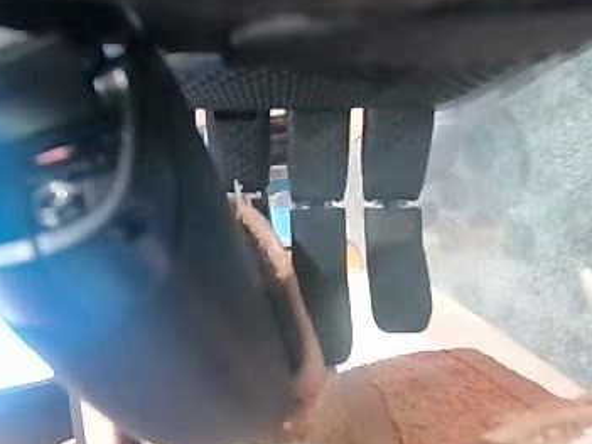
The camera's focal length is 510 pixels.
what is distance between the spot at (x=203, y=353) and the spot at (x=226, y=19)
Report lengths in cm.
4.4 centimeters.
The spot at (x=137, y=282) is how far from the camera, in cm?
5.9 centimeters.
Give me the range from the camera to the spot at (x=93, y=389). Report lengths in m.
0.068 meters.
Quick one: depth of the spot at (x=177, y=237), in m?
0.061 meters.
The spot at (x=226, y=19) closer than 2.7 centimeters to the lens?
No.
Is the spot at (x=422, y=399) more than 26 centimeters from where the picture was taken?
No.
